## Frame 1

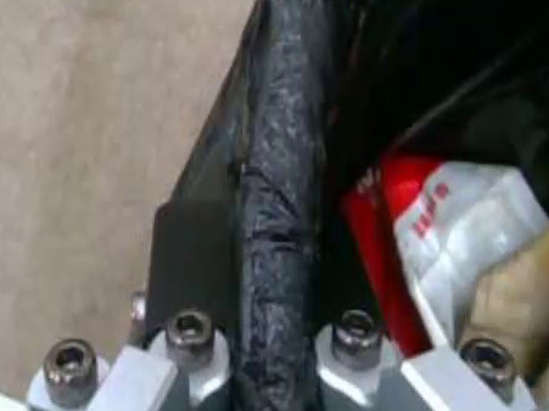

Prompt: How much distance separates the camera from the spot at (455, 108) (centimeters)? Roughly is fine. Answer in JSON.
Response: {"result_cm": 27}

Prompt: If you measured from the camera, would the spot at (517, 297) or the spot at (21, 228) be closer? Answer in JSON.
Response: {"result": "spot at (517, 297)"}

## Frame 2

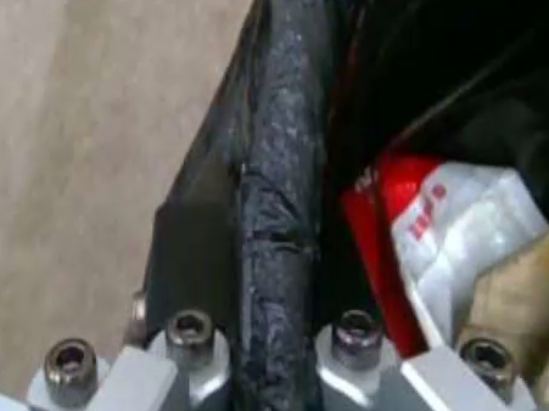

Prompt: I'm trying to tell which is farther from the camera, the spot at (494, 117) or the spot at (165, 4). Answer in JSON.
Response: {"result": "spot at (165, 4)"}

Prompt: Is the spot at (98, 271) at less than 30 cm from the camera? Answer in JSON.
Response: {"result": false}

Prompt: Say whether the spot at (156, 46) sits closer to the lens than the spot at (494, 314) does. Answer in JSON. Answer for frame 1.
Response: {"result": false}

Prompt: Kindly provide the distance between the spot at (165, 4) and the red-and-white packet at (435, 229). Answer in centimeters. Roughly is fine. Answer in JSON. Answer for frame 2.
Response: {"result_cm": 35}

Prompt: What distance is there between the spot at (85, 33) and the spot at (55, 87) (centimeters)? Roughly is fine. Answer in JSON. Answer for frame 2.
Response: {"result_cm": 5}

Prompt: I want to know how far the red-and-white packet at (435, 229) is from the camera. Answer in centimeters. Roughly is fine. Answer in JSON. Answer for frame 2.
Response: {"result_cm": 27}

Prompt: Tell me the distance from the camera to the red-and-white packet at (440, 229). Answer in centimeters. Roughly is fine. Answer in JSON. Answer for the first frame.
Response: {"result_cm": 27}

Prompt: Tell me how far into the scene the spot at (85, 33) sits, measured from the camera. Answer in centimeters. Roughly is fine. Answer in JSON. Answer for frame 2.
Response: {"result_cm": 52}

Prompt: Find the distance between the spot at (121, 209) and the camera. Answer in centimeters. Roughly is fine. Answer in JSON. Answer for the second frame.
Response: {"result_cm": 47}

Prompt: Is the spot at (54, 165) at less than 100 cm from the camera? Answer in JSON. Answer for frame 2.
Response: {"result": true}

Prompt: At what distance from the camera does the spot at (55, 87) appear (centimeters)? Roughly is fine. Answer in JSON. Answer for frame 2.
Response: {"result_cm": 51}

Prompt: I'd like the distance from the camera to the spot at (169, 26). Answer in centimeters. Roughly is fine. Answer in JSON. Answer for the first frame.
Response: {"result_cm": 55}

